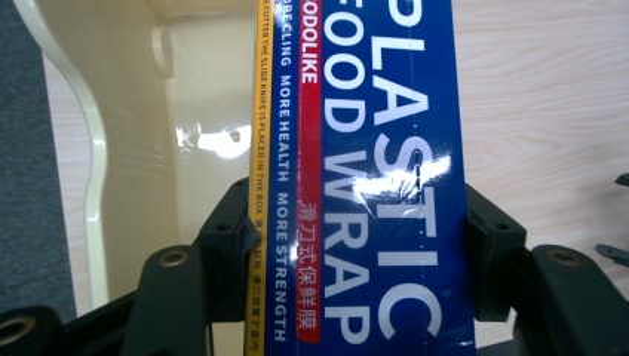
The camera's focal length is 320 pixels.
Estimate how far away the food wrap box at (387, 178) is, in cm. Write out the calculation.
Physical size ≈ 5.5 cm
Edges: (251, 178), (463, 178)
Apparent size = 463 - 251 = 212 px
Depth = focal length × physical size / apparent size = 320 × 5.5 / 212 = 8.3 cm
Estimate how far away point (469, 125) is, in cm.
41.1
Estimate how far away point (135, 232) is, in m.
0.24
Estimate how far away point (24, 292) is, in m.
0.94
